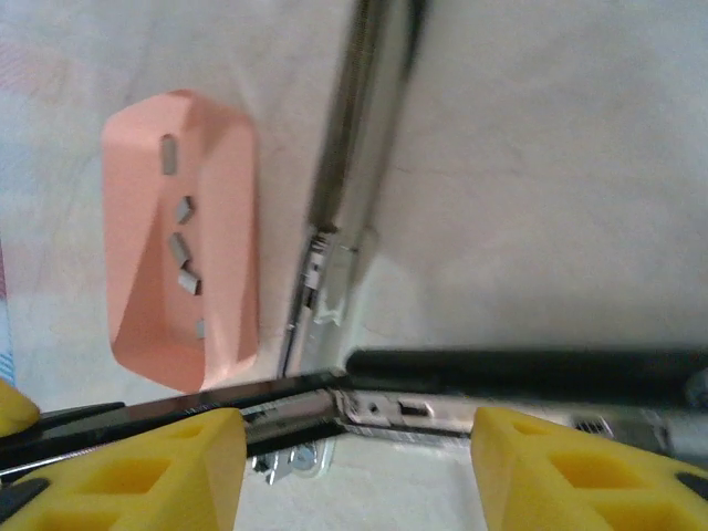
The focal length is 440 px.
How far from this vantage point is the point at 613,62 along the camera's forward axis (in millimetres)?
153

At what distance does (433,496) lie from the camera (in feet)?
0.683

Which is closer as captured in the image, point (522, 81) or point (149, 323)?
point (522, 81)

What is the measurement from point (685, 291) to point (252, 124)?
0.239 meters

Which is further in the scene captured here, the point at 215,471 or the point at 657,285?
the point at 657,285

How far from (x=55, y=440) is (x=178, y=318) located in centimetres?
21.0

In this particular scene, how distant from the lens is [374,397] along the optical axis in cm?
16.1

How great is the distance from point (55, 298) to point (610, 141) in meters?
0.582

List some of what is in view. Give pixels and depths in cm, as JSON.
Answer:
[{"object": "pale tabletop", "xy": [531, 166], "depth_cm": 17.2}, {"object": "staples", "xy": [183, 249], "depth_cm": 32.6}, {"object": "salmon-pink tray", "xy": [221, 144], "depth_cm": 24.8}]

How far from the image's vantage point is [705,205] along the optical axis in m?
0.139

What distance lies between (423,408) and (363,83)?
0.137 m

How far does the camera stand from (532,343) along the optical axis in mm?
176

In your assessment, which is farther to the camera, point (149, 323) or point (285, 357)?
point (149, 323)

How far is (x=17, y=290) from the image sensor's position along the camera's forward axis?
614mm

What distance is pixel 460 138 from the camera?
0.624 ft

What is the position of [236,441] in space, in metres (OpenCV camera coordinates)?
(-0.023, 0.036, 0.088)

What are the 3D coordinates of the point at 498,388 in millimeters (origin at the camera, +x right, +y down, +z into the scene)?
(51, 42, 148)

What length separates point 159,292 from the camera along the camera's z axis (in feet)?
1.143
